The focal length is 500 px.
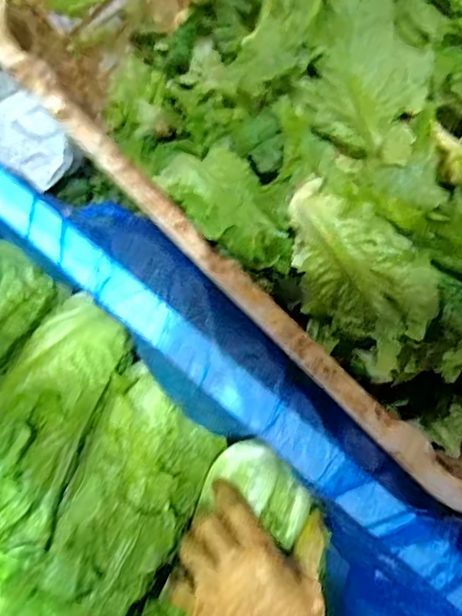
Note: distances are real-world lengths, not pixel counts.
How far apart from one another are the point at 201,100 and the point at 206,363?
39.8 cm

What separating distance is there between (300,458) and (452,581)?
132 mm

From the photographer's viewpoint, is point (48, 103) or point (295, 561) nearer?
point (295, 561)

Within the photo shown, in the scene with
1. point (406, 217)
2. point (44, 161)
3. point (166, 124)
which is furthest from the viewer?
point (44, 161)

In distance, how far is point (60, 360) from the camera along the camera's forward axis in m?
0.44

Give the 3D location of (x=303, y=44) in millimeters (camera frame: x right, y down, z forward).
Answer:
(71, -256, 464)

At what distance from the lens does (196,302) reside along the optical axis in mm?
405

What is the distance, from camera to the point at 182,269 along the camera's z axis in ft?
1.40

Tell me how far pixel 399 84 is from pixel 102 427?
1.319 ft

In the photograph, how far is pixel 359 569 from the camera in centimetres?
41.1

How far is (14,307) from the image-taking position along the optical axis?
1.492ft

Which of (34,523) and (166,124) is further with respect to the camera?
(166,124)

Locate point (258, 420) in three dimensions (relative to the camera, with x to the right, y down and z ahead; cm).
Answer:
(2.1, 8.0, 36.4)

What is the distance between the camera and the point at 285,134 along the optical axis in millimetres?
505

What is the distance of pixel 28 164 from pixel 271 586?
2.333 ft

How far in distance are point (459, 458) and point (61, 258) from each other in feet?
1.36

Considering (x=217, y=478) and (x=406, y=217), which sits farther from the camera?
(x=217, y=478)

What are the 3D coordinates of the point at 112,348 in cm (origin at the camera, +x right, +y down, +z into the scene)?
(-10.5, 3.5, 45.1)

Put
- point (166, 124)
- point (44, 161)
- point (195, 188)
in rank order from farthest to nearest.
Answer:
point (44, 161) > point (166, 124) > point (195, 188)

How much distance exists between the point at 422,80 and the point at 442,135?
70mm

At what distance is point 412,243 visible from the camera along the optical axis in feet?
1.40

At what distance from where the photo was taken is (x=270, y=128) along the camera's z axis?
52.3 centimetres

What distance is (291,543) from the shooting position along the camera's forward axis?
0.43 m
